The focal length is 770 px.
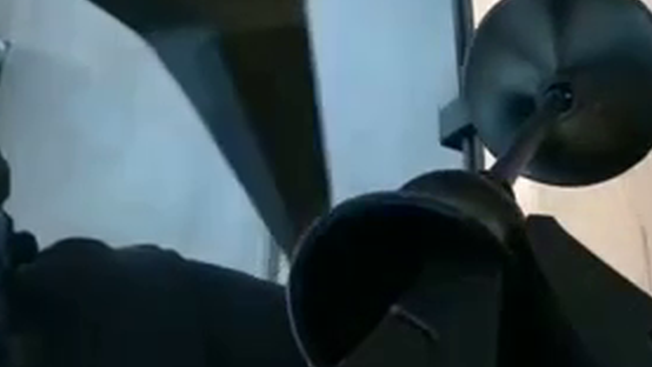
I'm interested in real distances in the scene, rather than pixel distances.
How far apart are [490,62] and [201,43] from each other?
60 mm

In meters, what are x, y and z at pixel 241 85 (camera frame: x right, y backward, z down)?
(-0.016, -0.148, -0.019)

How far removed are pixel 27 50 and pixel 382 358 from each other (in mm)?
4671

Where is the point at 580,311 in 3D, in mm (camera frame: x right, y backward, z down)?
(25, -74, 13)

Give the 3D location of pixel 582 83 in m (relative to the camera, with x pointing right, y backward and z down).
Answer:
(0.053, -0.152, -0.021)

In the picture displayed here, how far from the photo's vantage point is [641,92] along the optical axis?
148mm

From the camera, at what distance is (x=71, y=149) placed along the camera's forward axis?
12.695 ft

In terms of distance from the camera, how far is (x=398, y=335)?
72 millimetres

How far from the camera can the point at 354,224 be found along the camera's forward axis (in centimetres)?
10.1

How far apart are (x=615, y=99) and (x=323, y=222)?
79 mm

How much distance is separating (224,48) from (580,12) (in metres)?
0.072

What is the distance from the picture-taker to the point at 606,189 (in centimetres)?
42.5

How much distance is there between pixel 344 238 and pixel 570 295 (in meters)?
0.033

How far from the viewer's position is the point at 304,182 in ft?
0.516

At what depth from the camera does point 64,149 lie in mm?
3921

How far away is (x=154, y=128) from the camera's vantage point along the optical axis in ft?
11.134

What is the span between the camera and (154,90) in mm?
3464
